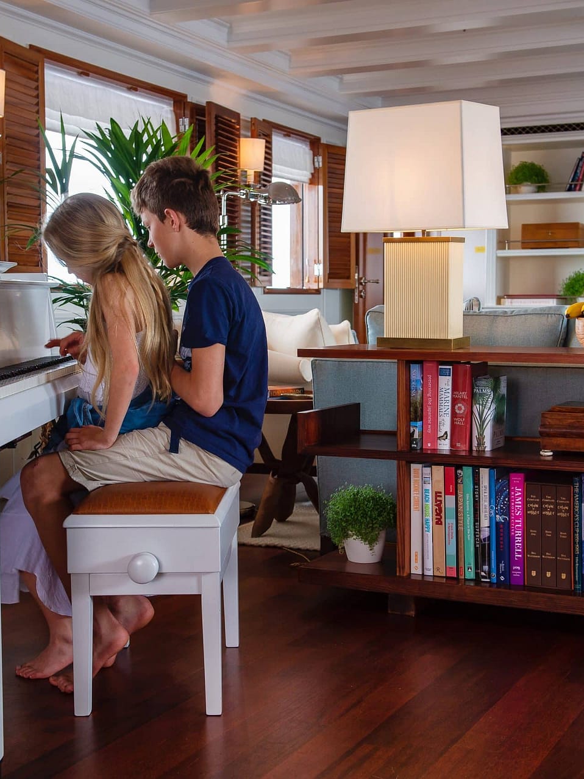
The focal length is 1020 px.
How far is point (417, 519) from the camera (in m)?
2.982
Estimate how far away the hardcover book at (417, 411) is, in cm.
300.6
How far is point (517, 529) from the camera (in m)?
2.861
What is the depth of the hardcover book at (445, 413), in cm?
296.3
